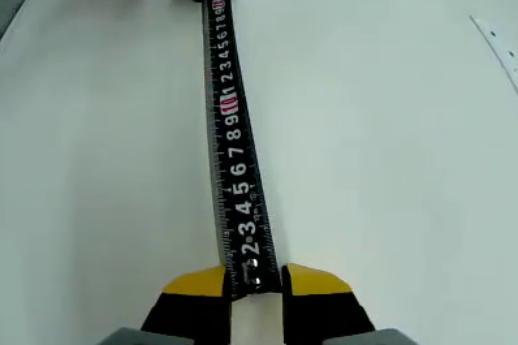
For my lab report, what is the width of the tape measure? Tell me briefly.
About 2.2 cm across.
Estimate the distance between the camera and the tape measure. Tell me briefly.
About 12.0 cm from the camera.
